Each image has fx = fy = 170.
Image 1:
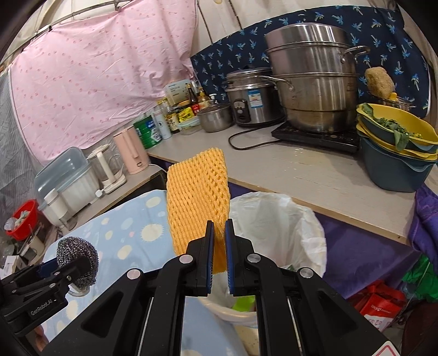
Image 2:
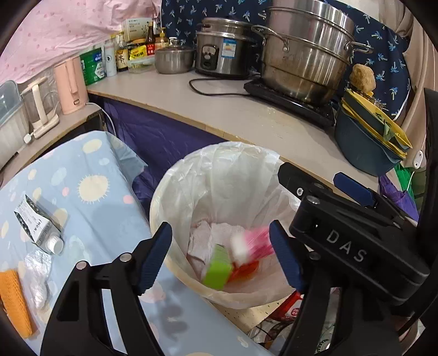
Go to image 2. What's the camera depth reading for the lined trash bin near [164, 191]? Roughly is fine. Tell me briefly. Depth: 23 cm.
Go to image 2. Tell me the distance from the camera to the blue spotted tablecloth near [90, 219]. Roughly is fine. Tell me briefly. About 20 cm from the camera.
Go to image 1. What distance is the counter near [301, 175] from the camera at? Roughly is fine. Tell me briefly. Roughly 36 cm from the viewpoint.
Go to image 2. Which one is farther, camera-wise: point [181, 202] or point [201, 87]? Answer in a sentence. I think point [201, 87].
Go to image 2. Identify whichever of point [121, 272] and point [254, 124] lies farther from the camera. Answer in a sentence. Point [254, 124] is more distant.
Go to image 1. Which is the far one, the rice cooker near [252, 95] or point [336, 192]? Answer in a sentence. The rice cooker near [252, 95], it's more distant.
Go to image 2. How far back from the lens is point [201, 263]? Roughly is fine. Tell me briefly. 32 cm or so.
